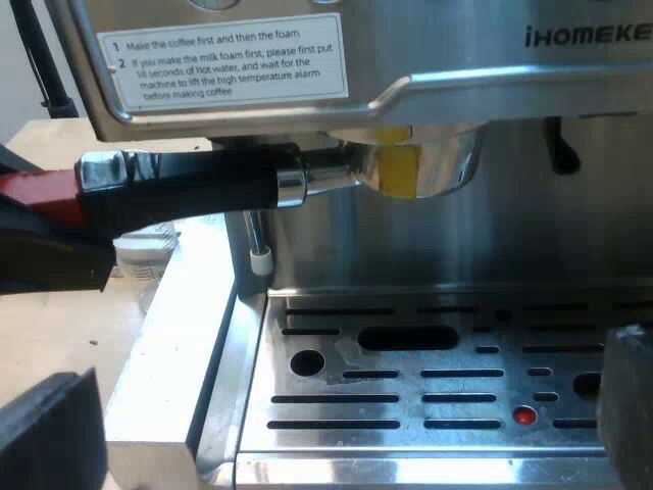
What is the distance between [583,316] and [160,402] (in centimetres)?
23.9

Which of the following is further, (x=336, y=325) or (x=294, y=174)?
(x=336, y=325)

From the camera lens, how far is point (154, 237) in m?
0.429

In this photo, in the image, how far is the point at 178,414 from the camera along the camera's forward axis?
0.333 m

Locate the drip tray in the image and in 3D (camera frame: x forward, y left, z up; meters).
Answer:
(428, 408), at (0.314, -0.046, -0.077)

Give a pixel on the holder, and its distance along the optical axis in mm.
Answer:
(413, 168), 237 mm

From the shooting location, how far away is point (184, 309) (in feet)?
1.296

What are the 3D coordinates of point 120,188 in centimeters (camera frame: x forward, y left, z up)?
(22.7, 7.8, 2.5)

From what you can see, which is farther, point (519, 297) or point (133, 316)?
point (133, 316)

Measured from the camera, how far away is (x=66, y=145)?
691mm

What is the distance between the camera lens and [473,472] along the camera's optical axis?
0.288 metres

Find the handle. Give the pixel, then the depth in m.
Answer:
(184, 184), 0.234 m

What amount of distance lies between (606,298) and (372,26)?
0.252 metres

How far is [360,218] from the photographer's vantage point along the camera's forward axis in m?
0.351

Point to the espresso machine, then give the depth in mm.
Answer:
[459,235], 355 mm

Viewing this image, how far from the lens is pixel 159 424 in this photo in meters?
0.329

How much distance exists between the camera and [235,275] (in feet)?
1.269

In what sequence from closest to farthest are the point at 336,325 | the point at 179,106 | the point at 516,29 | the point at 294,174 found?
the point at 516,29, the point at 179,106, the point at 294,174, the point at 336,325

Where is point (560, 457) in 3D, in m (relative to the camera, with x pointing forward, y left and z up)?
(0.288, -0.103, -0.092)

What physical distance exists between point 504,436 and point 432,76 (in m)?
0.187

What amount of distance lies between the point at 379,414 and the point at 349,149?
0.454ft
